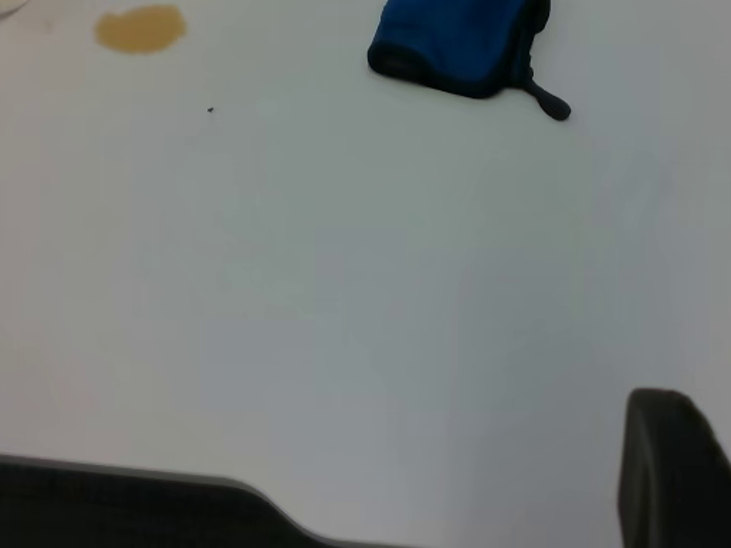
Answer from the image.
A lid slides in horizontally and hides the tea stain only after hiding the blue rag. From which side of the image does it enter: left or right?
right
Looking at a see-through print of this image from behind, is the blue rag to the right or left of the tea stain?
left
